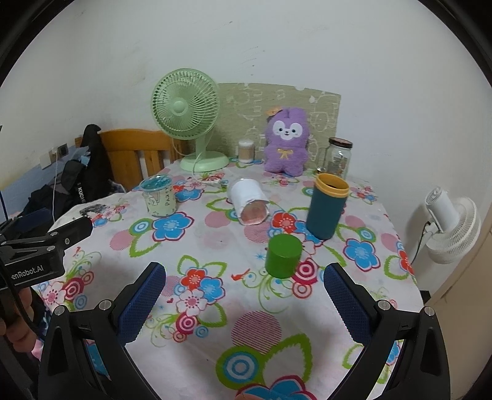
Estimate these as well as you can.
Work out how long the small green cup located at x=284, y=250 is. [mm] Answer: Roughly 65 millimeters
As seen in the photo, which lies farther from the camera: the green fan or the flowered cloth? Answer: The green fan
